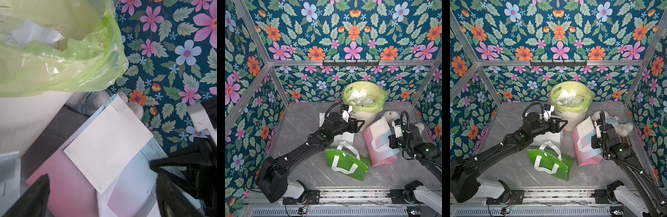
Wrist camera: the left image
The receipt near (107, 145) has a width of 8 cm.
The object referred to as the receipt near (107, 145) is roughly 12 cm long.
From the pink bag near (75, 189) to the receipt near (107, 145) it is 7 cm.
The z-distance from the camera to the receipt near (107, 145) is 23 cm.
